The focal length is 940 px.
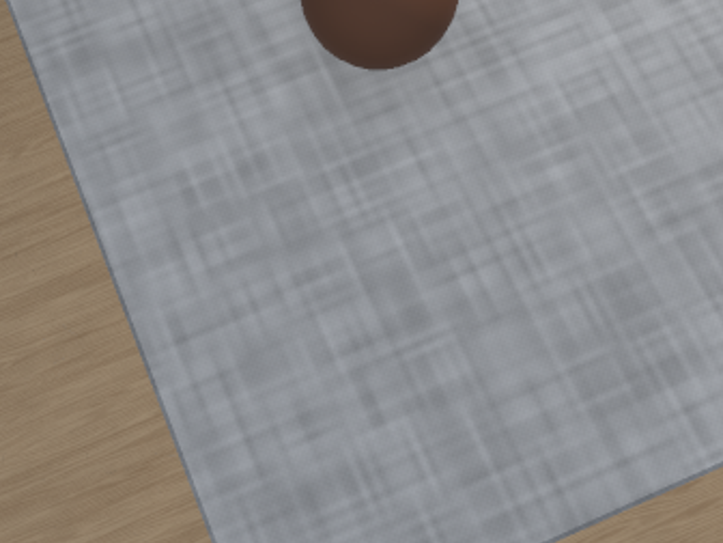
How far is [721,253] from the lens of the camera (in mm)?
397

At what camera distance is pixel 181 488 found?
3.771ft

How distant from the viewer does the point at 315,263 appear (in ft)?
1.291

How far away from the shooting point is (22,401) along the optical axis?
1180 millimetres

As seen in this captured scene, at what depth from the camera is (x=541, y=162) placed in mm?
409

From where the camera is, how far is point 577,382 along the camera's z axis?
380 mm

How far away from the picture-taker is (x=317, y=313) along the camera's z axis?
0.387 m

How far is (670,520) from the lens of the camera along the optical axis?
114.6 centimetres
